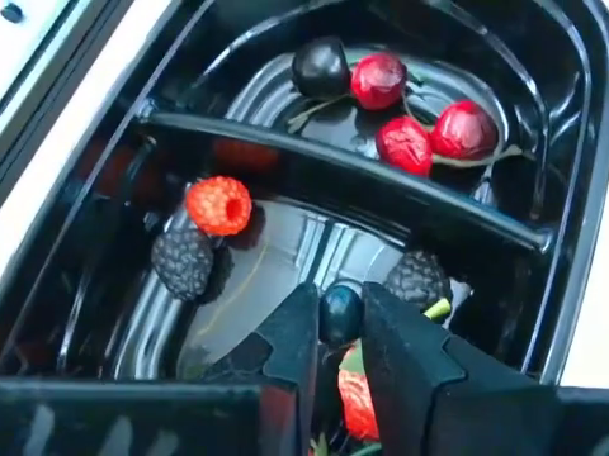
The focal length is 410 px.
The raspberry is the destination. Which way should the small dark round berry be pushed: left or right?
=> Left.
which direction in depth does the small dark round berry travel to get to the raspberry: farther from the camera or closer to it?
=> Farther.
If the small dark round berry were slid to the raspberry, which way would it move in the image, down or up?
=> Up.
Hey, can you tell me if the raspberry is wider than 1.5 centimeters? Write 1 for yes and 0 for no.
=> 1
